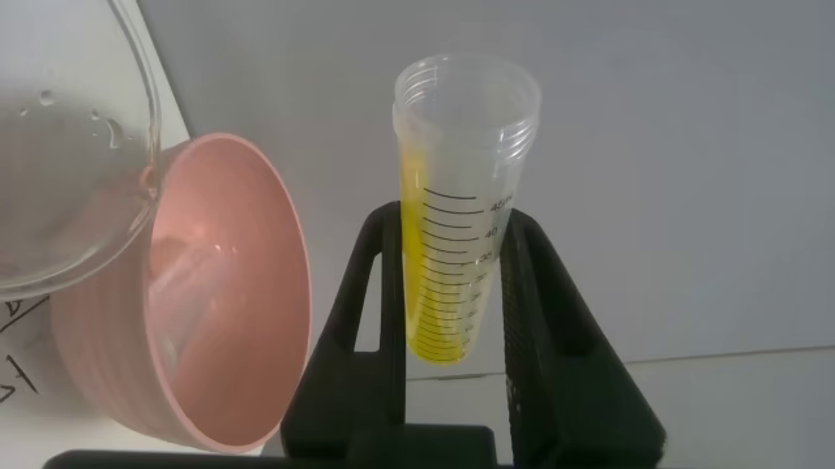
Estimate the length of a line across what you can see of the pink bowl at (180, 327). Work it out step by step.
Physical span ≈ 14.1 cm
Opposite edges: (117, 419), (293, 206)
Apparent span = sqrt((293 - 117)^2 + (419 - 206)^2) = 276 px
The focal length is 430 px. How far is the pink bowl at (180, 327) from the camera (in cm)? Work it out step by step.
Distance = focal length * physical span / apparent span = 430 * 14.1 / 276 = 22.0 cm
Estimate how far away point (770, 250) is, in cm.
31.0
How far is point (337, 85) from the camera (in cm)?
26.9
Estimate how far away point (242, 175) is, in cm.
23.0
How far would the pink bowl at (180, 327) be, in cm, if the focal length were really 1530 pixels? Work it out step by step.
Distance = focal length * physical span / apparent span = 1530 * 14.1 / 276 = 78.2 cm
